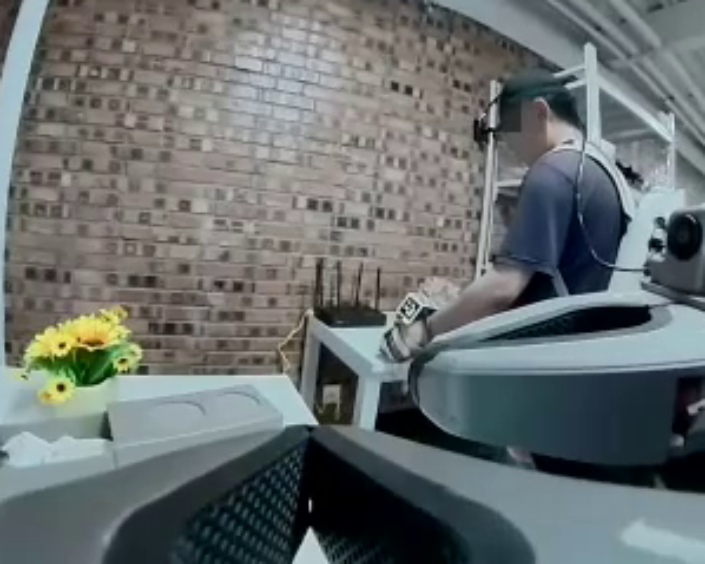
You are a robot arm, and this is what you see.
> Checking: how far is the box @ (x=135, y=425) from my camera right now? Tell me briefly.
Roughly 0.407 metres from the viewpoint.
> Checking: how far is the point at (x=416, y=253) from my camera right now? Tell me briefly.
Roughly 1.714 metres from the viewpoint.
> Checking: how far is the point at (x=439, y=112) from my camera right now? Tell me briefly.
Roughly 1.662 metres from the viewpoint.
> Checking: how far is the point at (x=81, y=114) from my camera right now? Tell me briefly.
Roughly 1.011 metres from the viewpoint.
> Checking: how far is the point at (x=104, y=461) from my camera right now? Tell me briefly.
Roughly 0.401 metres from the viewpoint.
